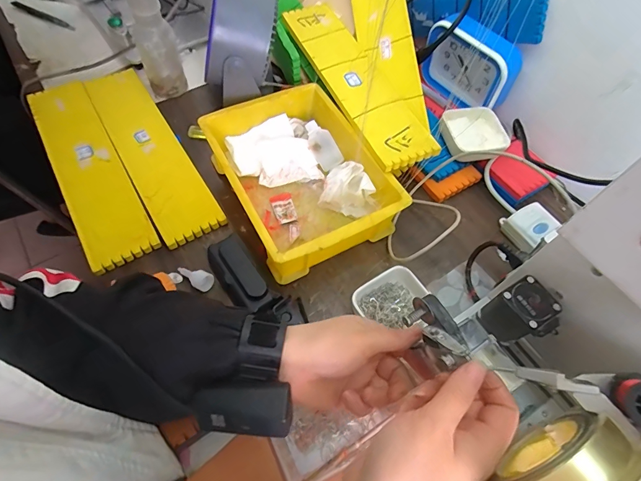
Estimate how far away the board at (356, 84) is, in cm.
52.9
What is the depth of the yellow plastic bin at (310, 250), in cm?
47.6
